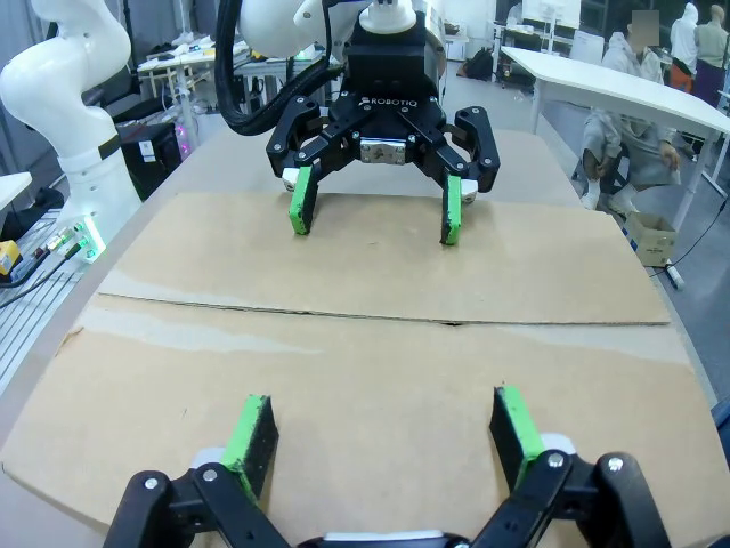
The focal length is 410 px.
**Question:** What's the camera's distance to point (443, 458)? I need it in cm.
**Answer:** That's 14.4 centimeters.

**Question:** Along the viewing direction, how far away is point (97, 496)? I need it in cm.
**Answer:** Close to 12.4 centimeters.

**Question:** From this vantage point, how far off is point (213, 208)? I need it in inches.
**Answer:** Its depth is about 11.2 inches.

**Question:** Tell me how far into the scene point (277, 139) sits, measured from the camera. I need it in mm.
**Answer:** Estimated at 258 millimeters.

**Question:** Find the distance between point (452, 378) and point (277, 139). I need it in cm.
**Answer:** They're about 18.7 centimeters apart.

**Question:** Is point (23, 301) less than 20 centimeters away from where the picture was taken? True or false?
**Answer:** false

